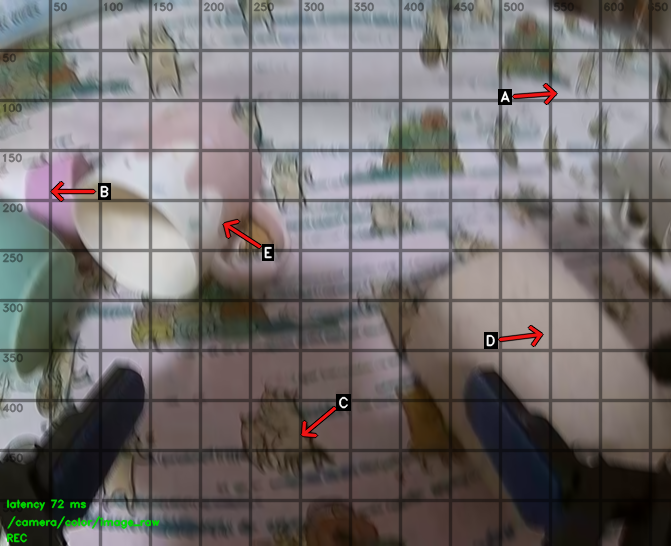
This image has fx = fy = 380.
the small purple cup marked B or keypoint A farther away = keypoint A
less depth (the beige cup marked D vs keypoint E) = beige cup marked D
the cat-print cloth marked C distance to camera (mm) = 155
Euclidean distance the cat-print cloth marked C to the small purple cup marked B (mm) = 202
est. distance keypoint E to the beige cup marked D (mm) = 153
